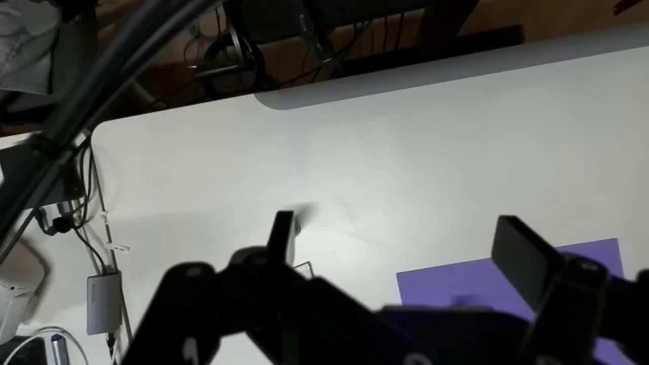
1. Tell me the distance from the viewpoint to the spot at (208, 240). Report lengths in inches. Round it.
25 inches
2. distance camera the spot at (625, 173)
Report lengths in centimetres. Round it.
53 centimetres
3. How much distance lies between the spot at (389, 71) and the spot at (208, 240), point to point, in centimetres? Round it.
41 centimetres
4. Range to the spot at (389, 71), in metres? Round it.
0.57 metres
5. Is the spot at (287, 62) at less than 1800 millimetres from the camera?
yes
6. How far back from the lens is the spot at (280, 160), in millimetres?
608 millimetres
